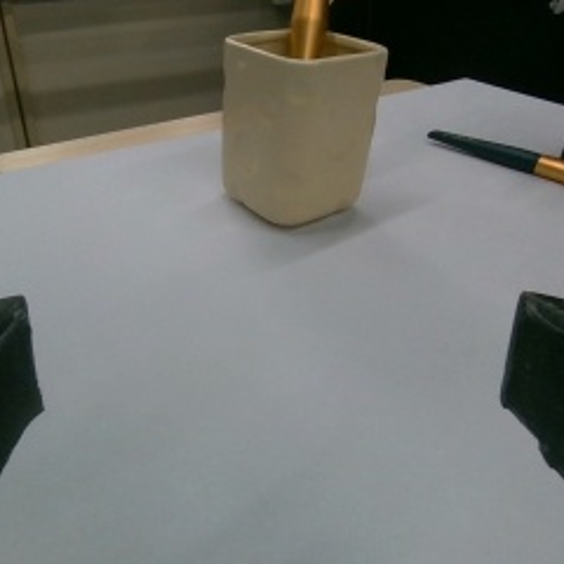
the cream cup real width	3.8 inches.
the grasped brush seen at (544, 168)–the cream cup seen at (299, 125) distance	9.9 inches.
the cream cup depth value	11.6 inches.
